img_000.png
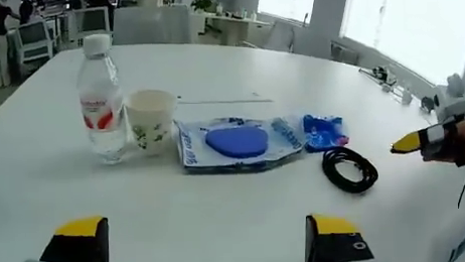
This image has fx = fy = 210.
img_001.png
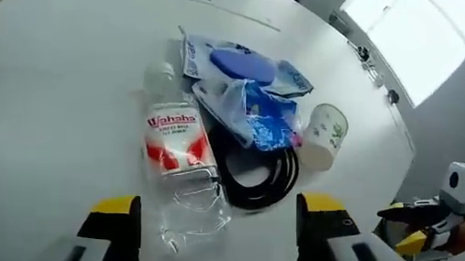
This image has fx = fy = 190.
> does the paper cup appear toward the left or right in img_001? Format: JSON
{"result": "right"}
